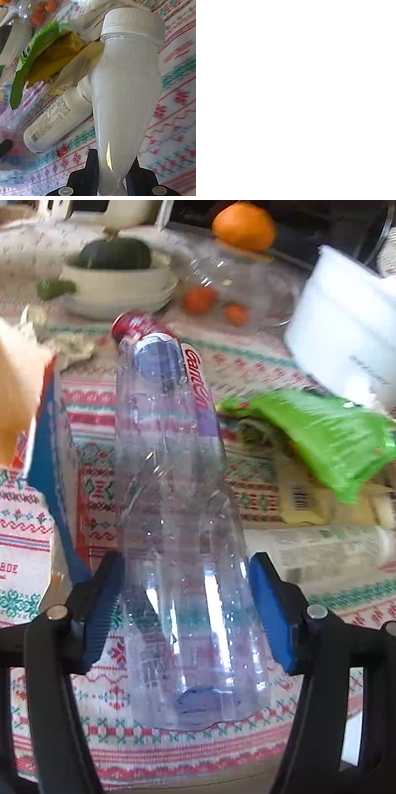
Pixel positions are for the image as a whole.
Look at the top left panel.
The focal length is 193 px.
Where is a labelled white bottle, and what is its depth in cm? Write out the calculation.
Pixel: (57, 120)
Opposite edges: (52, 103), (73, 129)
Span in pixels = √((73 − 52)² + (129 − 103)²) = 33 px
Actual span ≈ 4.5 cm
Depth = focal length × actual span / span in pixels = 193 × 4.5 / 33 = 26.3 cm
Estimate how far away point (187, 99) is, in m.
0.177
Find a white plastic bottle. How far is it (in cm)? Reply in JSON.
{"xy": [126, 91], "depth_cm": 9.6}
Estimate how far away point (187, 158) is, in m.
0.162
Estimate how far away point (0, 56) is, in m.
0.480
